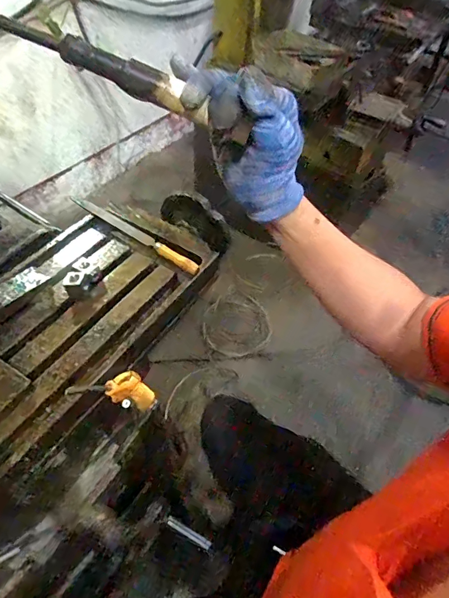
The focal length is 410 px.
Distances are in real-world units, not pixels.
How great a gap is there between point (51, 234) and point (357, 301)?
0.510 m

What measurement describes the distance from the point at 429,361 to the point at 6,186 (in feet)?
6.133

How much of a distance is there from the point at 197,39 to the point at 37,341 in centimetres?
217.0

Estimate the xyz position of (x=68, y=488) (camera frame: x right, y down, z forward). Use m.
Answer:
(-0.218, 0.266, 0.574)

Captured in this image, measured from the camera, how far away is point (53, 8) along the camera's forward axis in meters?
1.560

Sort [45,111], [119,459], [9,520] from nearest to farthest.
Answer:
[9,520] < [119,459] < [45,111]

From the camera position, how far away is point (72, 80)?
1.733 meters

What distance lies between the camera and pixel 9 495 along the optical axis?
1.770 ft

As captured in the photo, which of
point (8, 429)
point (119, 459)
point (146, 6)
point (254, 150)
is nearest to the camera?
point (254, 150)

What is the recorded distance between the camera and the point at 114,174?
2186 mm

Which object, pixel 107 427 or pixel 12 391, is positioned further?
pixel 107 427

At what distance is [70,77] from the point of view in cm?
171.6

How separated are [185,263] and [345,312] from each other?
0.302 m

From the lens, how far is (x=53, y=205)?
1.984 metres

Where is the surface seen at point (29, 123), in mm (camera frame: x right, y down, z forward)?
(-800, -722, 1681)

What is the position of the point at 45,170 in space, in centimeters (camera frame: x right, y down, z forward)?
(-81.9, -58.9, 187.6)

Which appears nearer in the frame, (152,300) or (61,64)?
(152,300)

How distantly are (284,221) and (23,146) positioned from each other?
174.0cm

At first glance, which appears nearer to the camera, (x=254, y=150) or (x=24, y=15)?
(x=254, y=150)

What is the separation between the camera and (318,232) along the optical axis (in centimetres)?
37.1

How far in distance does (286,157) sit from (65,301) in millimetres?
411

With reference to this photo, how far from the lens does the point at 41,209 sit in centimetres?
195.2

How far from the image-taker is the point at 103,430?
598 millimetres
